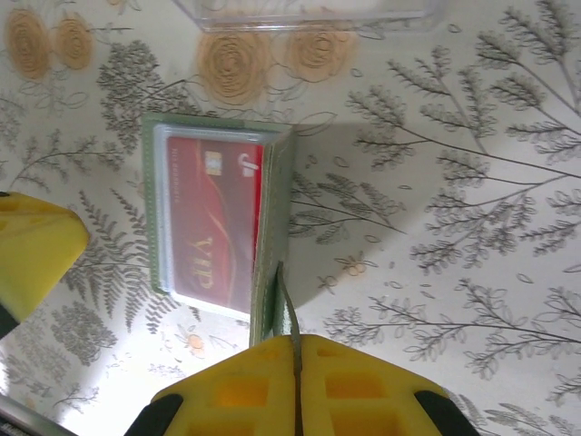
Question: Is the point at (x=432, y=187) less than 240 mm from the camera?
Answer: Yes

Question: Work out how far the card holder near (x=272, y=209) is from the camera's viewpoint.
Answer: Approx. 150 mm

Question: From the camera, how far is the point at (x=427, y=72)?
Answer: Approx. 133 mm

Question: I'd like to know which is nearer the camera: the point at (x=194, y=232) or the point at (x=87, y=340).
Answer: The point at (x=194, y=232)

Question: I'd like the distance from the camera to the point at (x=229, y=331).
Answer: Approx. 209 mm

